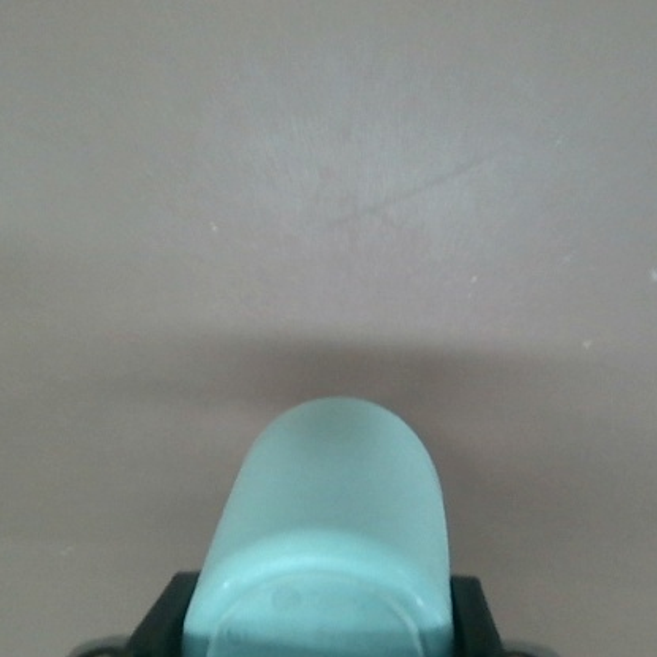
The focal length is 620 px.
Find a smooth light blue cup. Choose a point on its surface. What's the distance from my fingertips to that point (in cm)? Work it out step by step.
Where the fingertips would meet: at (330, 605), depth ≈ 16.4 cm
Smooth light blue cup: at (320, 618), depth ≈ 11.7 cm
Forward = object depth - fingertip depth = 11.7 - 16.4 = -4.7 cm
Right of the fingertips ≈ 0.1 cm
Down from the fingertips ≈ -1.5 cm
Total distance = √(forward² + right² + down²) = √((-4.7)² + 0.1² + (-1.5)²) = 4.9 cm
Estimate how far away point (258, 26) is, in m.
0.258
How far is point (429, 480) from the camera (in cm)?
18.1
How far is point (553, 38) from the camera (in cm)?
25.6
